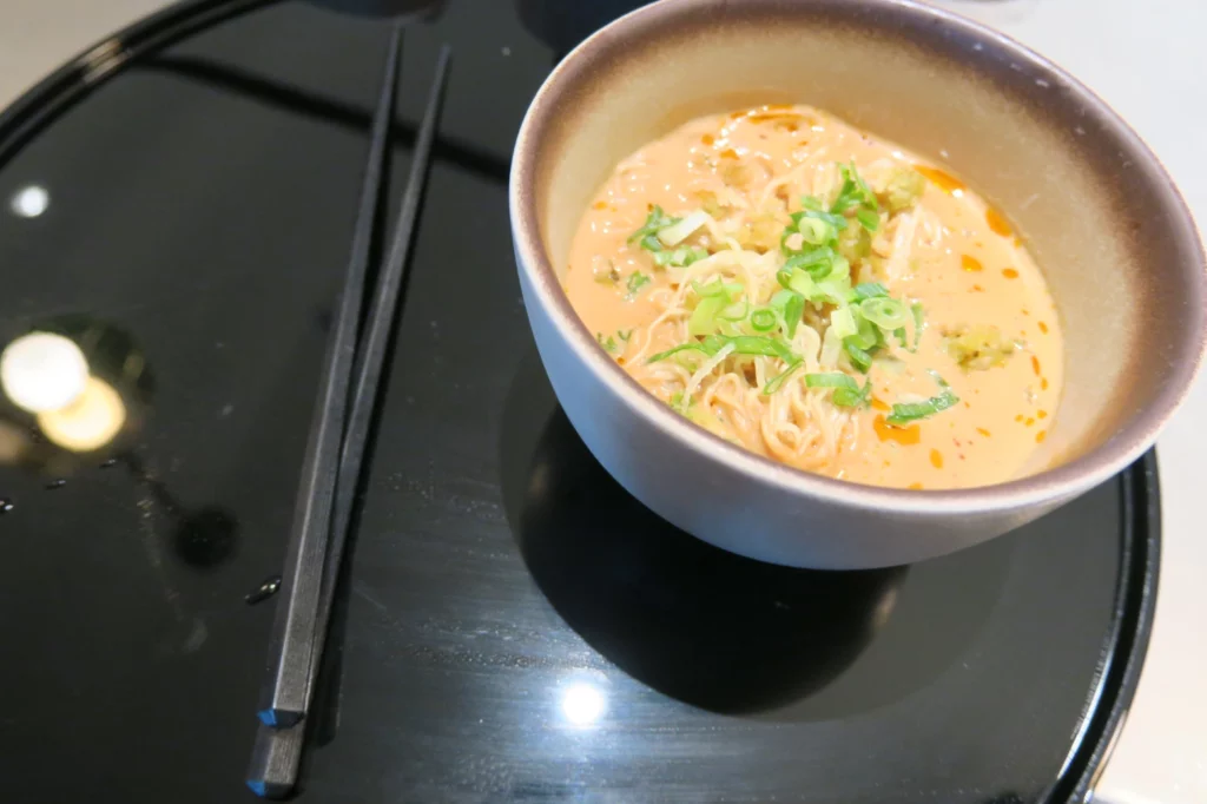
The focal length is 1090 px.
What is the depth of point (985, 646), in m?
0.27
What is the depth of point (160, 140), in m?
0.34
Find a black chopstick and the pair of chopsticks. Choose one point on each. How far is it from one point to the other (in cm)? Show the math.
Black chopstick: at (368, 371), depth ≈ 29.3 cm
Pair of chopsticks: at (338, 447), depth ≈ 28.0 cm
Offset across the image ≈ 2.0 cm
Depth offset = 29.3 − 28.0 = 1.3 cm
Total distance = √(offset across the image² + depth offset²) = √(2.0² + 1.3²) = 2.4 cm
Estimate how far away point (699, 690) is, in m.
0.26
